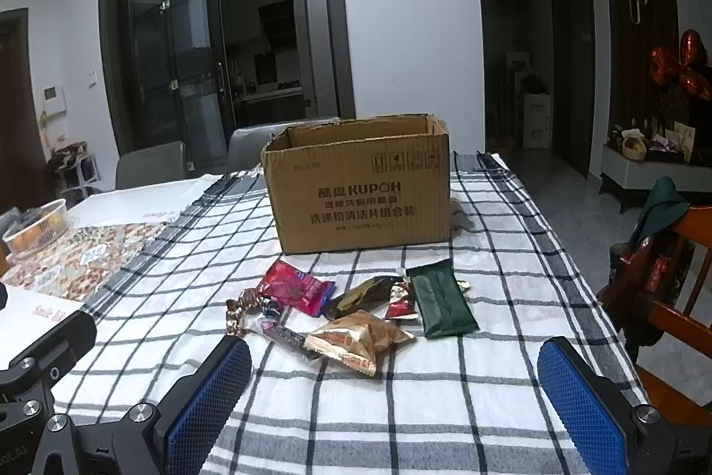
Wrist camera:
Find the distance between the cardboard box @ (359, 182) and the camera. In millimetres, please.
=> 425
Find the distance between the checked cloth @ (438, 467) and the camera. In millimetres, please.
=> 203
Measure the width of the cardboard box @ (359, 182) from the image. In millimetres, please.
=> 228
What distance separates the checked cloth @ (438, 467) from the cardboard box @ (359, 182)? In millimetres, please.
=> 324
